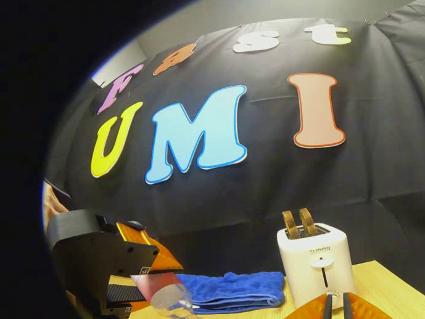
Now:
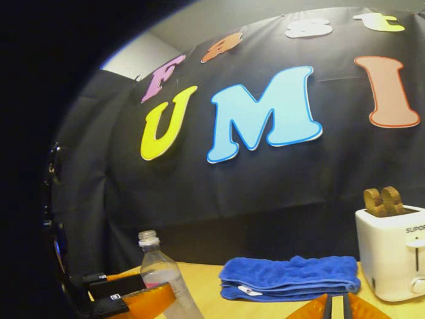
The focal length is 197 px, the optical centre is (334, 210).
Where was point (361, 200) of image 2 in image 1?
[282, 221]
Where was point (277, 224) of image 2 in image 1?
[209, 243]
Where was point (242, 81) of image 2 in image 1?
[182, 100]
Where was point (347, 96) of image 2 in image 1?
[276, 117]
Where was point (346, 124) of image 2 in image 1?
[272, 145]
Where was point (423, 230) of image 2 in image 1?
[327, 251]
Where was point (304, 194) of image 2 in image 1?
[230, 214]
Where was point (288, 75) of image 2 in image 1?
[223, 95]
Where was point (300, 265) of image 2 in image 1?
[231, 281]
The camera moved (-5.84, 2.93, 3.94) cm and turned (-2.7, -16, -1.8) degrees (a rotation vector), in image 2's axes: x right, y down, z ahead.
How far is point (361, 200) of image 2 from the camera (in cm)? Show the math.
Same point in image 1: (282, 221)
Lens distortion: small
With the camera's turn undone = (282, 221) rotated by (2.7, 16, 1.8) degrees = (338, 211)
Shift in x = 338 - 361 = -23 px
Pixels from centre = 338 - 334 = 4 px
Depth = (focal length * move right - pixels from centre * move ahead) / shift = (197 * (-5.84) - 4 * 3.94) / (-23) = (-1150.48 - 15.76) / (-23) = -1166.24 / (-23) = 50.7 cm
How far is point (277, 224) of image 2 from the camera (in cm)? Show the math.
Same point in image 1: (209, 243)
Lens distortion: too large to triangulate
Estimated depth ≈ 50.2 cm
